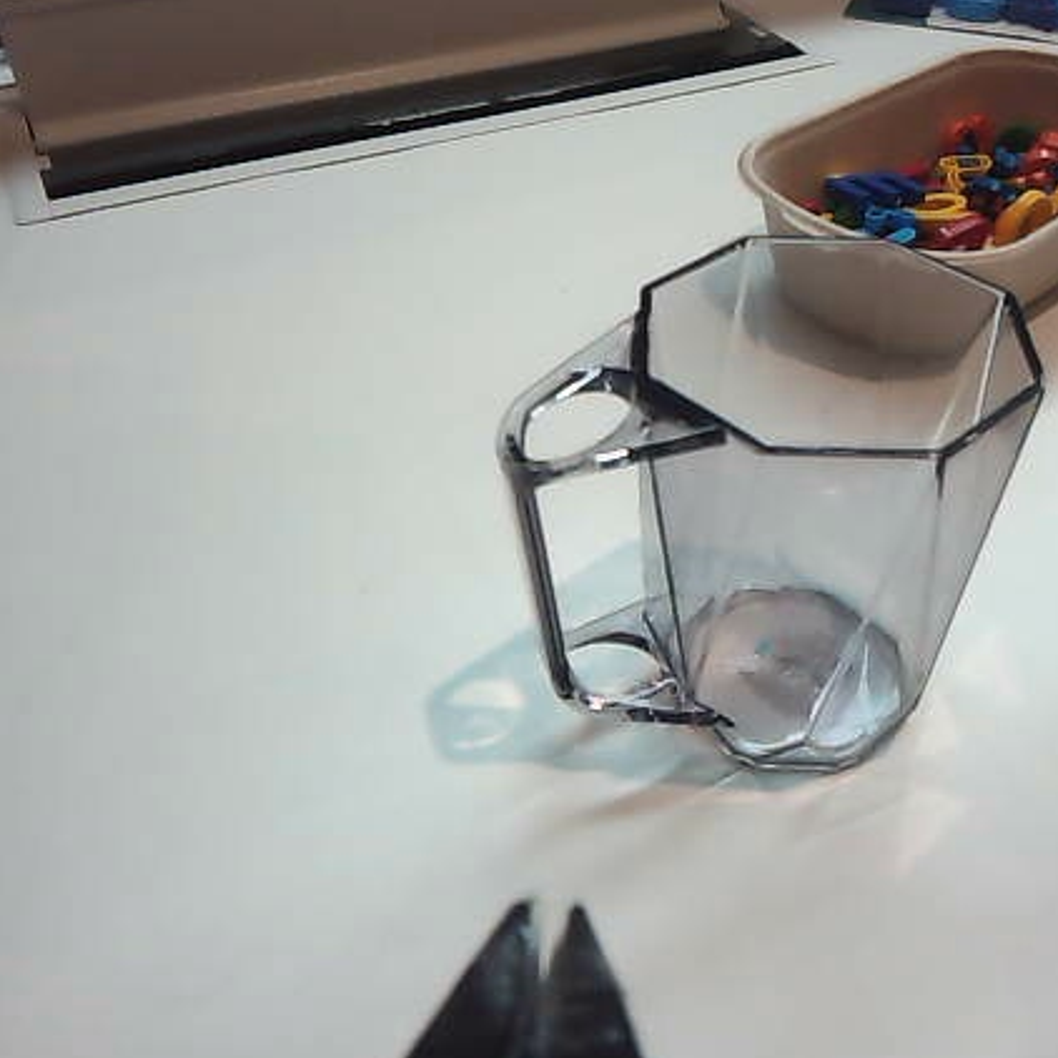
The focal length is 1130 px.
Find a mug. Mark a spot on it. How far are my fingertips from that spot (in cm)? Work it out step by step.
Where the fingertips would meet: at (544, 953), depth ≈ 9.5 cm
Mug: at (831, 394), depth ≈ 26.5 cm
Ahead = object depth − fingertip depth = 26.5 − 9.5 = 17.0 cm
Right of the fingertips ≈ 5.0 cm
Down from the fingertips ≈ -6.2 cm
Distance = √(ahead² + right² + down²) = √(17.0² + 5.0² + (-6.2)²) = 18.8 cm
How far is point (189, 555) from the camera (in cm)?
32.1
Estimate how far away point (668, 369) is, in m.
0.235
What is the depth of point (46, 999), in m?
0.227
